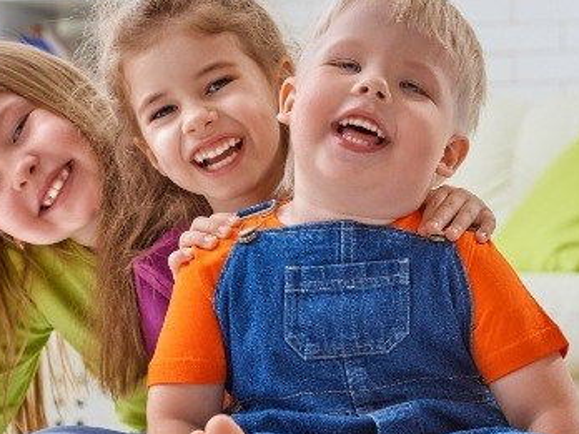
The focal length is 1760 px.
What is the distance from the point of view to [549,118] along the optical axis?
459 cm

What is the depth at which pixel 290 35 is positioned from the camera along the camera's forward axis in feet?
7.65

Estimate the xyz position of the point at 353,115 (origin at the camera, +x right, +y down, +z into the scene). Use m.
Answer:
(0.07, -0.11, 1.83)

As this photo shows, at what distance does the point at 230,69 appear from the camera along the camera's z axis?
2.16 m

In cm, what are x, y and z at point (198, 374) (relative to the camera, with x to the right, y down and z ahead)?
(-9, 16, 183)

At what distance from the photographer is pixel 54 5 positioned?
5534 mm

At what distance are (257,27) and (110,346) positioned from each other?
439mm

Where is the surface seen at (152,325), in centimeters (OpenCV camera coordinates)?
(-17, 13, 214)

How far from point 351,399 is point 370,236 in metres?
0.17

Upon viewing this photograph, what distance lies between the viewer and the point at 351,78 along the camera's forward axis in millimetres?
1844

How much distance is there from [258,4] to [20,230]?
0.42 metres

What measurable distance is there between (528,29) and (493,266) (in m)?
3.63

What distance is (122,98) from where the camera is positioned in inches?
87.6

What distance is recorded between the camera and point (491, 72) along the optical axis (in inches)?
212

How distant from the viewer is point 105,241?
7.21ft

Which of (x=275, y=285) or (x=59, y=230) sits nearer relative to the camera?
(x=275, y=285)

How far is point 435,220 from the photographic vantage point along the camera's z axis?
6.05ft

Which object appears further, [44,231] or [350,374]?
[44,231]

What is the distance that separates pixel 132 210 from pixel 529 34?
11.0 ft

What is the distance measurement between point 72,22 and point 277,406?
12.6 feet
